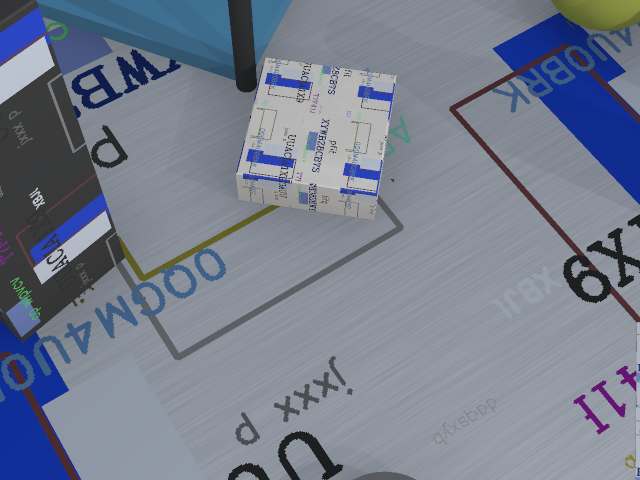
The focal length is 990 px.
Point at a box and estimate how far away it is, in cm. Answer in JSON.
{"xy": [316, 138], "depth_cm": 54.4}
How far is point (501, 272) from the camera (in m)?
0.537
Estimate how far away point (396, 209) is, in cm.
55.5
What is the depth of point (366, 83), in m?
0.562
